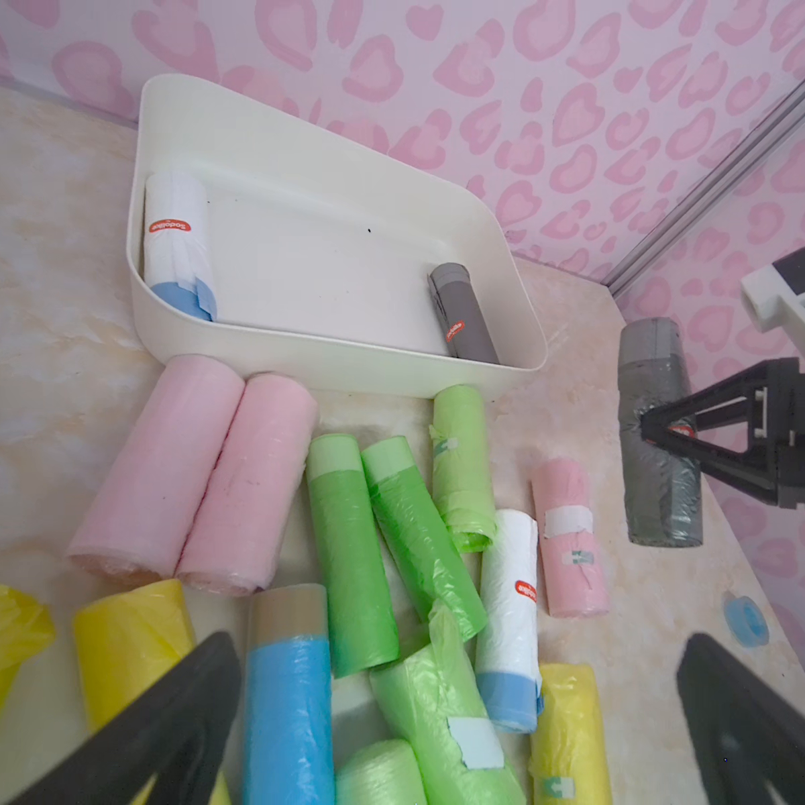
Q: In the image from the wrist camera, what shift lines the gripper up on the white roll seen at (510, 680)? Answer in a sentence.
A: I'd say 1.4 in right and 7.9 in down.
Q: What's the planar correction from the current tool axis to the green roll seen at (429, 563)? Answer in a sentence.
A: Go 0.8 in left and 5.9 in down.
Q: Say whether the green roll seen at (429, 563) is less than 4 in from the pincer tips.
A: nope
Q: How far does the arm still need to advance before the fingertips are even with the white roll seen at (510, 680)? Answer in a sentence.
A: I'd say 5.0 in.
